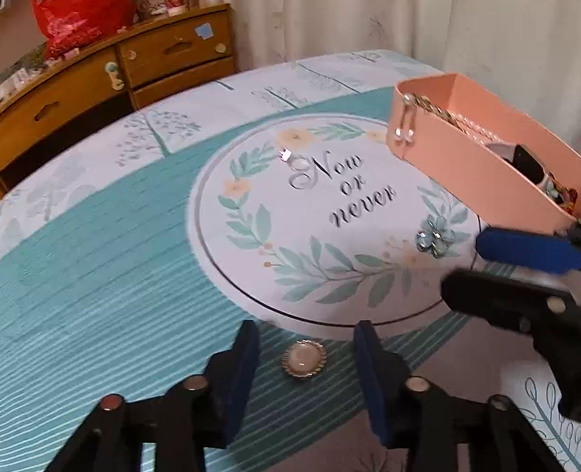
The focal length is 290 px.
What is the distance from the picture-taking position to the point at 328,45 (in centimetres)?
56.0

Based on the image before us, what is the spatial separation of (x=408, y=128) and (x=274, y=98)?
15.4 centimetres

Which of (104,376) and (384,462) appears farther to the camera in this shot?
(104,376)

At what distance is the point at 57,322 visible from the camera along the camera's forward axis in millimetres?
132

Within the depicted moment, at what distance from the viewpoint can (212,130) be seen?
0.245 meters

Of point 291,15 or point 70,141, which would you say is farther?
point 70,141

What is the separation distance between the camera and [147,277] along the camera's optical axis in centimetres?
15.1

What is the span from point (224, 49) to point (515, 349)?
3.139 ft

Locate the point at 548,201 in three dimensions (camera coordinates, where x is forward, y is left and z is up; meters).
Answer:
(0.116, -0.146, 0.023)

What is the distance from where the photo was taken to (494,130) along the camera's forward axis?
8.88 inches

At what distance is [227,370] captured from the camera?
0.270 feet

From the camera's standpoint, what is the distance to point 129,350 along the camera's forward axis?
0.123m

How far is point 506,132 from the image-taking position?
21.5 centimetres

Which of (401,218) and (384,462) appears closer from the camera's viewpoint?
(384,462)

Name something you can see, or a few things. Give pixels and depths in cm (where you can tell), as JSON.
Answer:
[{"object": "blue flower brooch", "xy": [435, 238], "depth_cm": 15.9}, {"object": "wooden drawer cabinet", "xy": [68, 101]}, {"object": "small clear earring", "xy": [286, 154]}, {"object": "pink box", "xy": [460, 158], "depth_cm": 16.2}, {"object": "round gold-rimmed brooch", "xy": [304, 359], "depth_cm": 11.8}]

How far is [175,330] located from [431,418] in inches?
4.69

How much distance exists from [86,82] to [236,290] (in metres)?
0.814

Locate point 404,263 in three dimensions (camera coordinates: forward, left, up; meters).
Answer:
(0.149, -0.062, -0.014)
